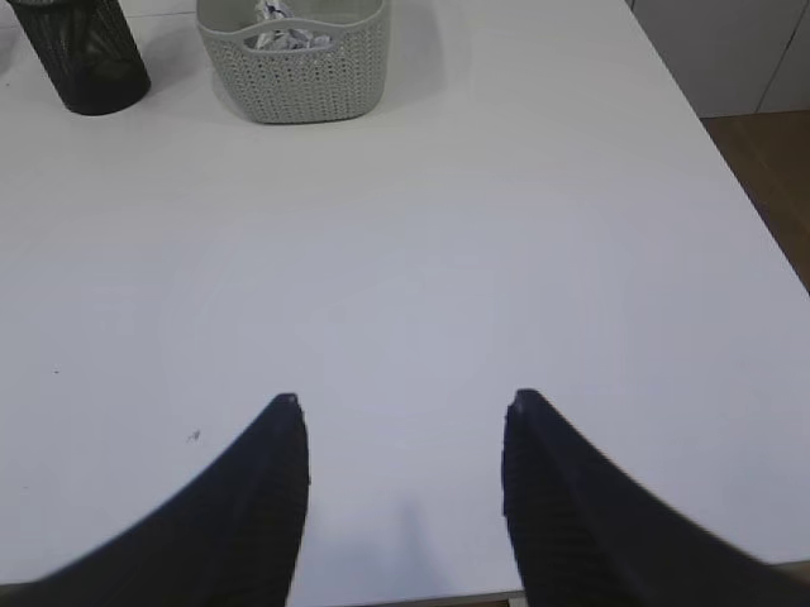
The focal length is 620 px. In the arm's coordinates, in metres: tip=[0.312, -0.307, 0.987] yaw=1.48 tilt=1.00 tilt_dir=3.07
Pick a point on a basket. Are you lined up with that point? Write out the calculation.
Basket: pixel (333, 81)
Going straight down, the gripper lands at: (412, 577)
Error right in the picture ≈ -0.055 m
Error up in the picture ≈ 0.363 m
Picture right, in the arm's axes = (cos(yaw), sin(yaw)) = (cos(1.48), sin(1.48)) = (0.091, 0.996)
Picture up, in the arm's axes = (-sin(yaw), cos(yaw)) = (-0.996, 0.091)
Move = error right × picture right + error up × picture up = -0.055 × (0.091, 0.996) + 0.363 × (-0.996, 0.091) = (-0.367, -0.022) m
Goal = tip + move = (0.312, -0.307) + (-0.367, -0.022) = (-0.055, -0.329) m
Length of the move = √((-0.367)² + (-0.022)²) = 0.368 m
Lined up (within 0.02 m)? 0.368 ≥ 0.02, so no
